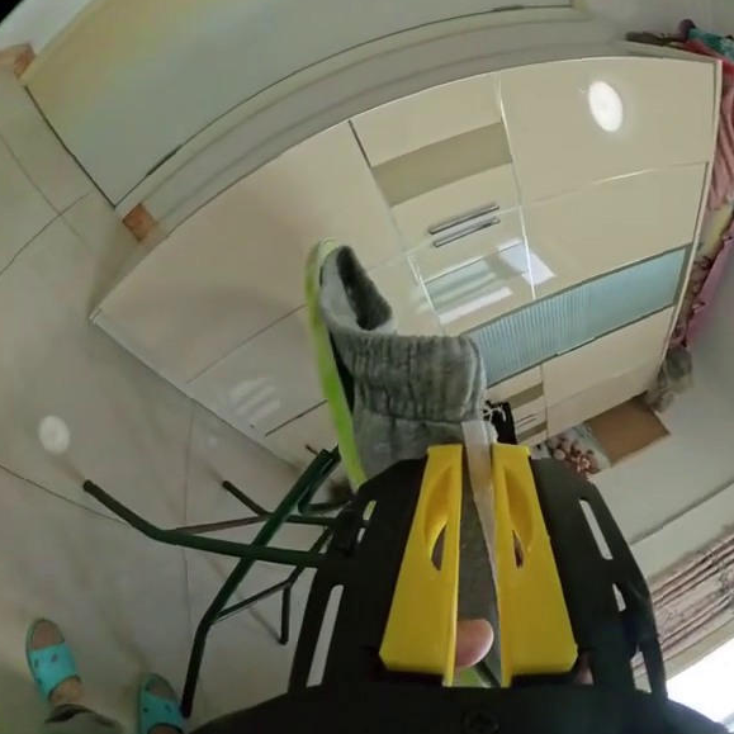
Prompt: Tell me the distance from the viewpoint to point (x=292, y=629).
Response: 121.4 cm

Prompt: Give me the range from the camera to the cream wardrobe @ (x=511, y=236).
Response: 131.5 cm

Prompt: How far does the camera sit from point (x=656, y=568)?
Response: 176.6 cm

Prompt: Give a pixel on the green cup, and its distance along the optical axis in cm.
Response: not found

